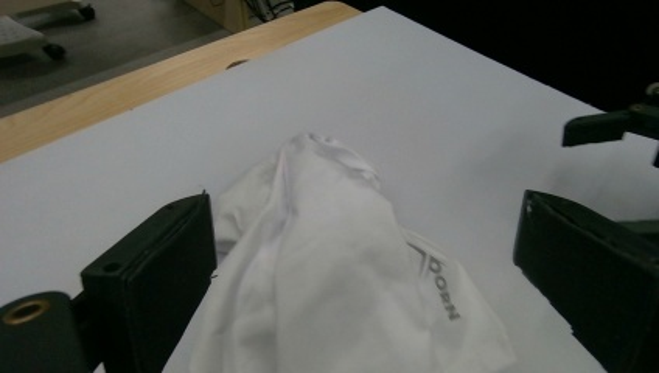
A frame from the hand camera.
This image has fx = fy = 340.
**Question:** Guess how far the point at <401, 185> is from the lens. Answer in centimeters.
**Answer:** 30.1 cm

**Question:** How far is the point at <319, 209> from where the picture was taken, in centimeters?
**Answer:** 18.8 cm

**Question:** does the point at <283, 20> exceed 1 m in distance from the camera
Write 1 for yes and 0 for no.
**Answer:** 0

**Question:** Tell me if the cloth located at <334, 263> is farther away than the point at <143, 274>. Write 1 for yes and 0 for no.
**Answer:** 1

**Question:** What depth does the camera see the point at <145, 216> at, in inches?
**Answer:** 10.3 in

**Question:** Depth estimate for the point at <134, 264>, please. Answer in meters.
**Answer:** 0.062 m

